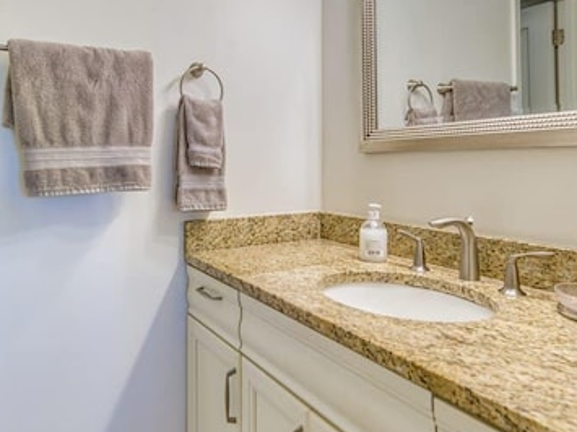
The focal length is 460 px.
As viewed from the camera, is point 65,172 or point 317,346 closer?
point 317,346

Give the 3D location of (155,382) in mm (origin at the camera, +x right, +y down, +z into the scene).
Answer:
(-435, 533, 1502)

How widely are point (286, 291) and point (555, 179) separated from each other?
0.68m

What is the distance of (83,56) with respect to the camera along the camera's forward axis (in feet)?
3.97

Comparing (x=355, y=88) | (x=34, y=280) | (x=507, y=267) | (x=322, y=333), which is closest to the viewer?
(x=322, y=333)

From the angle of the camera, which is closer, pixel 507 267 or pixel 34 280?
pixel 507 267

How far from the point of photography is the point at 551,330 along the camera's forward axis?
86 cm

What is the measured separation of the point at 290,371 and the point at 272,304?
5.8 inches

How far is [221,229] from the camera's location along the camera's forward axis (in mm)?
1557

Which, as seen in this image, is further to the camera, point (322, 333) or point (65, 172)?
point (65, 172)

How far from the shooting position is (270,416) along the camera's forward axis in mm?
1101

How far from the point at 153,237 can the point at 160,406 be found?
0.55 m

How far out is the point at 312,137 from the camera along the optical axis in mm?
1778

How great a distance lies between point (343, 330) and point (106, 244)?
0.86m

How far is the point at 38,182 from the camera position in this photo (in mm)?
1151

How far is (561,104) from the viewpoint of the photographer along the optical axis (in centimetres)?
106

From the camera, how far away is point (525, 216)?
1.16 meters

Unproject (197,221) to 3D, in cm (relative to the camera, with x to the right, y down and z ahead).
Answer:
(-31, 2, 151)

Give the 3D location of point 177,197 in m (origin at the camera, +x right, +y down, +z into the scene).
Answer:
(-0.35, -0.06, 1.42)

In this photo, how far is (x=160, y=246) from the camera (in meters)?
1.47

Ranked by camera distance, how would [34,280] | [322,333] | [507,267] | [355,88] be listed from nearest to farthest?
[322,333] → [507,267] → [34,280] → [355,88]

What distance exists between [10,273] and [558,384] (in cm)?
129

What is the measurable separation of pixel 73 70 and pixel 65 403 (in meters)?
0.97
